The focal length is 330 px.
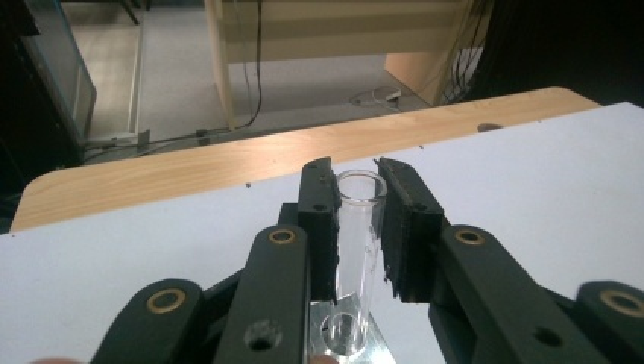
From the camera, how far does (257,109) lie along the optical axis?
1727 millimetres

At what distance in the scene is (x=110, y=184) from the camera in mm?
330

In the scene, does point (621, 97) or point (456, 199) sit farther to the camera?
point (621, 97)

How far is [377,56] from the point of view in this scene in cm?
249.0

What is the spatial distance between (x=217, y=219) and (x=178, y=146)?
4.489ft

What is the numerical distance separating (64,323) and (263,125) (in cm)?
151.0

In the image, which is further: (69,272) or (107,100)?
(107,100)

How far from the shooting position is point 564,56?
1.19m

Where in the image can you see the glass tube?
(354, 228)

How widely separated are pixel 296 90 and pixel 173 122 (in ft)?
2.37

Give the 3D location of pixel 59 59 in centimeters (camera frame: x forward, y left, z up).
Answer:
(126.6, 101.4, 47.5)

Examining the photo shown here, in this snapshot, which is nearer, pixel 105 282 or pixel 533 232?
pixel 105 282

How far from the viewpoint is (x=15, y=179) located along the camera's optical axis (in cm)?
110.6

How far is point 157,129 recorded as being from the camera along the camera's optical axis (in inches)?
62.88

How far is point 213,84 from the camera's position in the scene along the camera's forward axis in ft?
6.60

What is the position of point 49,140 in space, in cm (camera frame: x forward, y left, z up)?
(115.8, 96.5, 14.9)

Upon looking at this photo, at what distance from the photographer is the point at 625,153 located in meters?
0.40

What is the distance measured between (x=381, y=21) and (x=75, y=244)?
1596mm
